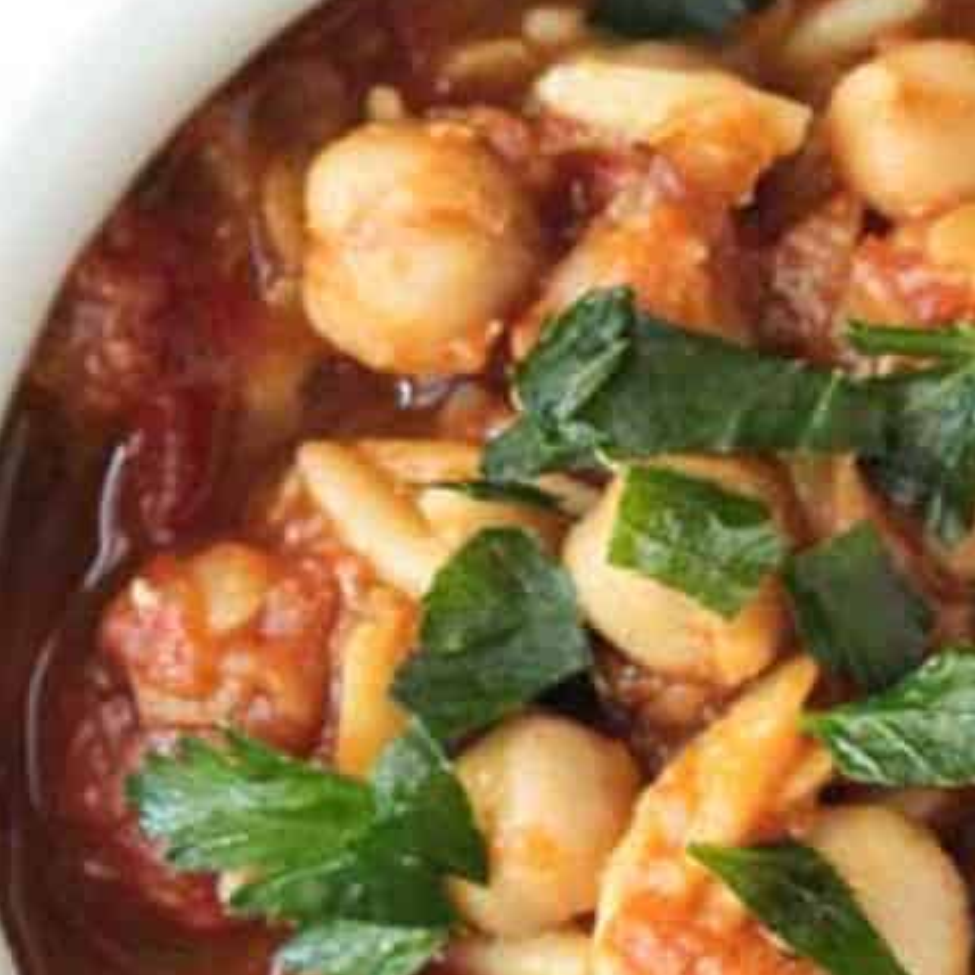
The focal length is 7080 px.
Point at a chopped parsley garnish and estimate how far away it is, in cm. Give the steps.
Position in the image: (668, 397)
Endpoints: (515, 397), (889, 397)
Size in pixels = 889 − 515 = 374 px
True size ≈ 1.8 cm
Distance from the camera = focal length × true size / size in pixels = 7080 × 1.8 / 374 = 34.1 cm
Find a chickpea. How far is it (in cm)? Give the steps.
Position in the image: (413, 247)
Endpoints: (404, 119), (429, 381)
Size in pixels = √((429 − 404)² + (381 − 119)²) = 263 px
True size ≈ 1.3 cm
Distance from the camera = focal length × true size / size in pixels = 7080 × 1.3 / 263 = 35.0 cm
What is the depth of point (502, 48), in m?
0.364
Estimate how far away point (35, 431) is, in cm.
36.2
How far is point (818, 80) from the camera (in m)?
0.364
